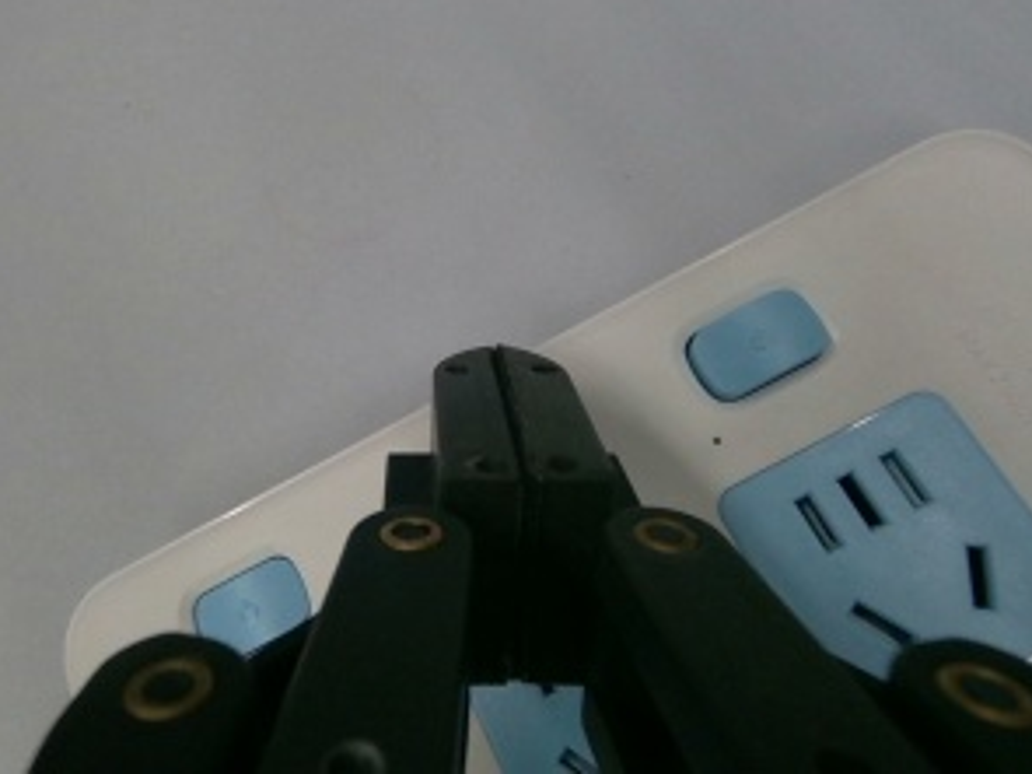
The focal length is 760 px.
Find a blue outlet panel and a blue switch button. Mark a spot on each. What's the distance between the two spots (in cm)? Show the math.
Blue outlet panel: at (907, 527), depth ≈ 9.8 cm
Blue switch button: at (757, 344), depth ≈ 10.8 cm
Difference in the image plane ≈ 2.8 cm
Depth difference = 10.8 − 9.8 = 1.0 cm
Distance = √(difference in the image plane² + depth difference²) = √(2.8² + 1.0²) = 3.0 cm
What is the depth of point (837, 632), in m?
0.097
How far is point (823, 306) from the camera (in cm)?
10.8
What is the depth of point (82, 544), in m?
0.154
